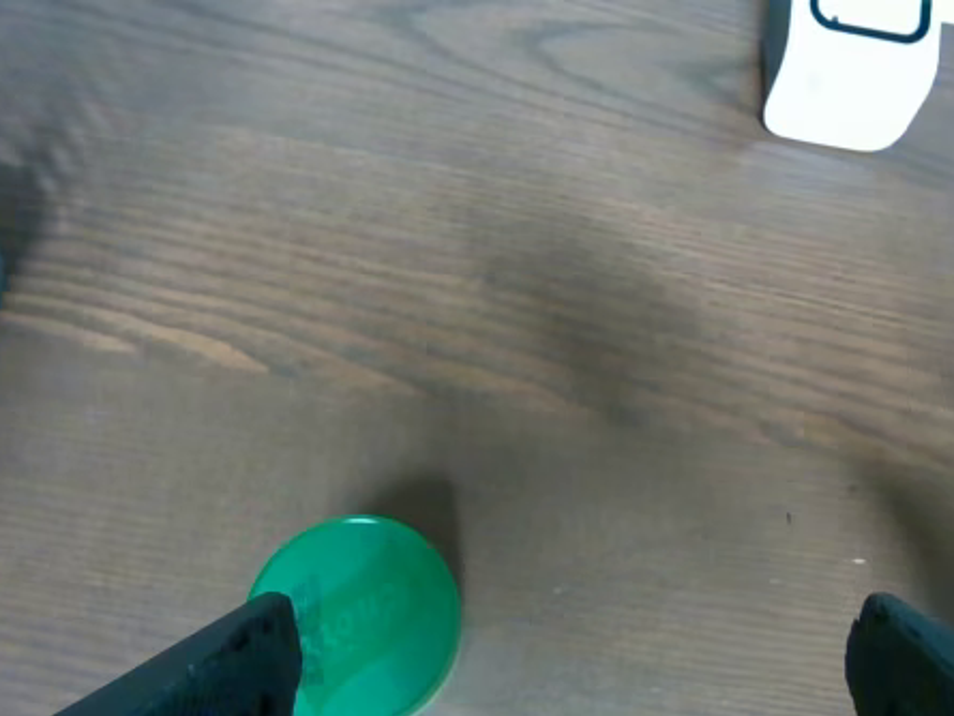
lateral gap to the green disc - left by 6.3 centimeters
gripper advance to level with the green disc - 9.6 centimeters
